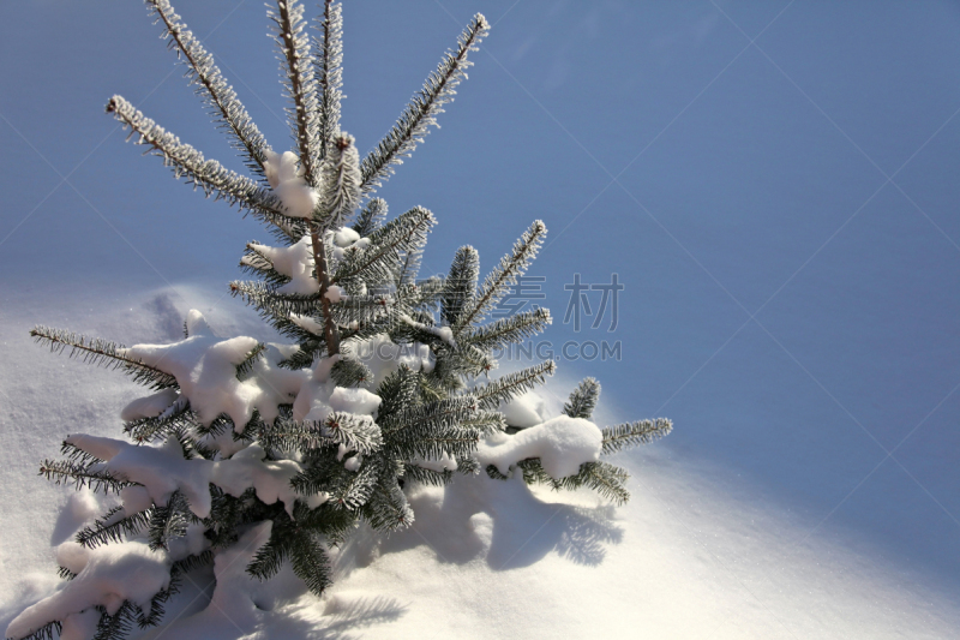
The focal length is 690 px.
* **the conifer sprig at [205, 171] estimated length:** 0.18 m
* **approx. length of the snow mound on branch at [193, 472]:** 0.19 m
* **depth to the conifer sprig at [205, 171]:** 0.52 m
* **the snow mound on branch at [193, 472] distance from viewpoint:** 0.59 m
